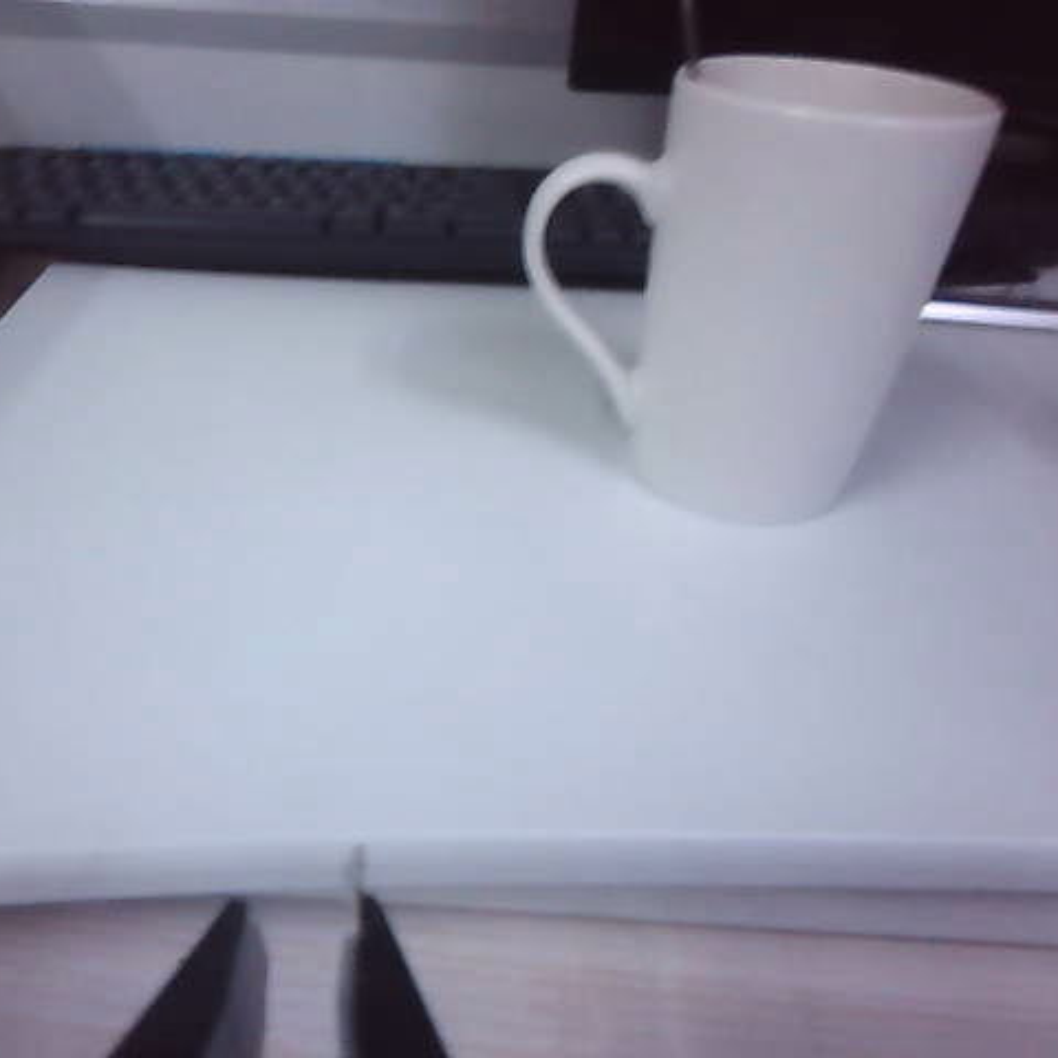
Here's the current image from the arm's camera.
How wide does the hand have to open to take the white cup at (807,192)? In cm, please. 11.2
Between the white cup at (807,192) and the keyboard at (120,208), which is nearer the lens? white cup
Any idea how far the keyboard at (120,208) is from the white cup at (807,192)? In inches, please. 12.8
